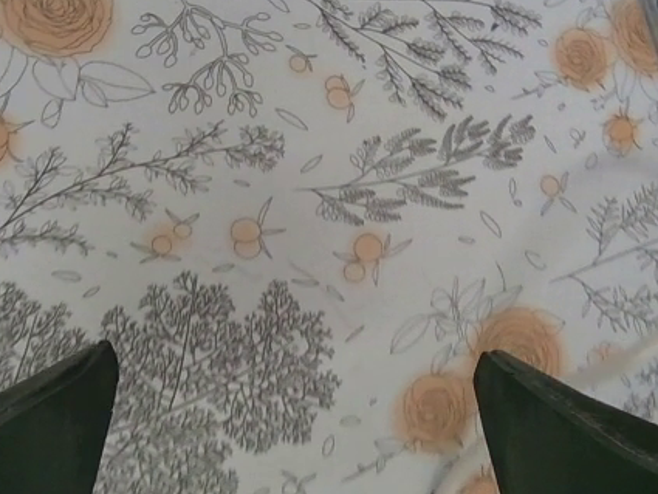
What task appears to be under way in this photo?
The gripper is positioned over the patterned fabric with its fingers apart, but the photo does not make the specific task clear.
From this vantage point, how far off is the spot at (152, 360) (mm)? Tell me briefly.
The camera depth at the spot at (152, 360) is 203 mm.
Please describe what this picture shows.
The picture shows a pale fabric printed with orange flowers, small round orange berries and dark line-drawn leafy sprigs, with two dark gripper fingers visible at the lower left and lower right.
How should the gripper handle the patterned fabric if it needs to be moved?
It should pinch a raised fold of the fabric gently and lift it slowly to avoid snagging or tearing it.
What's the depth of the spot near (578, 16) in this frame (mm)? Tell me briefly.
The camera depth at the spot near (578, 16) is 289 mm.
